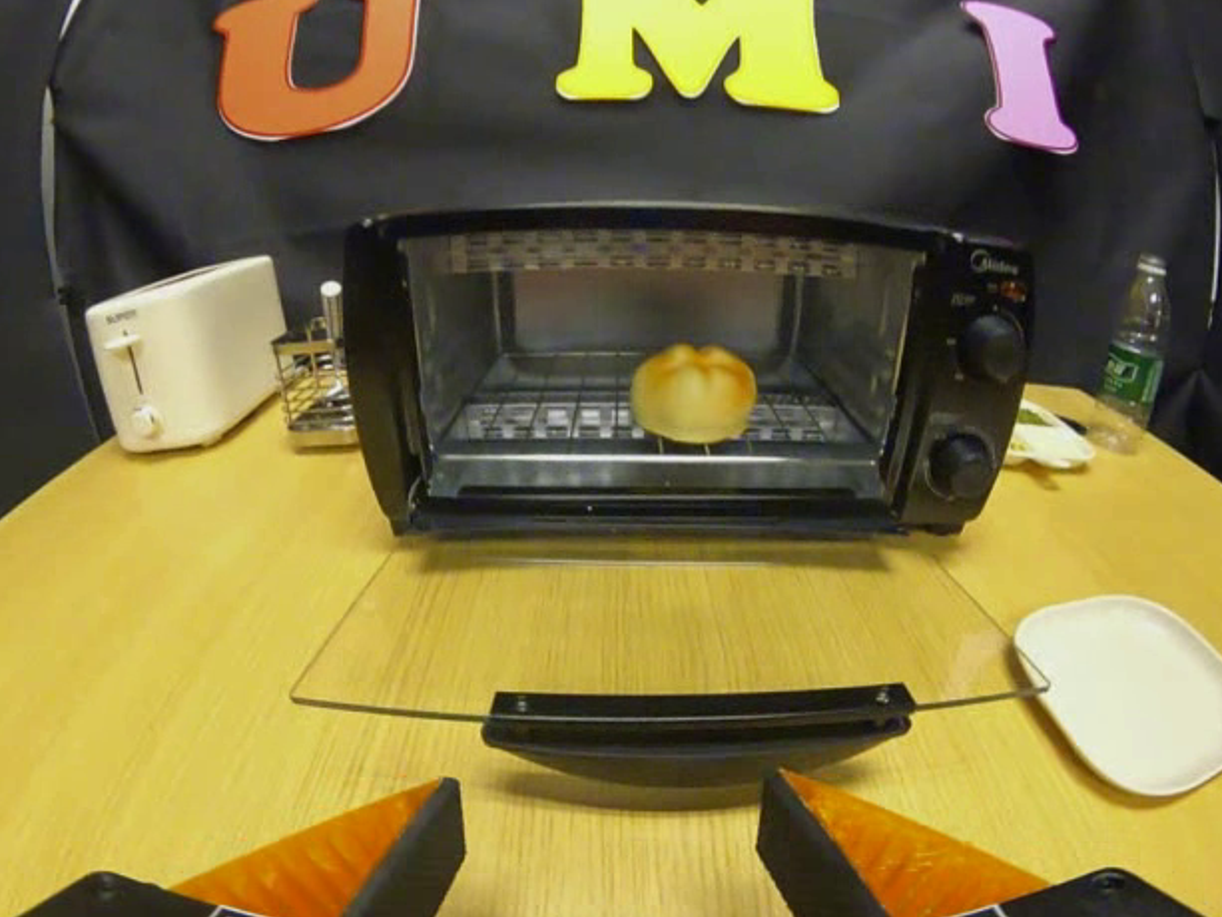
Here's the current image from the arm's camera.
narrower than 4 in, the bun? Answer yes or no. yes
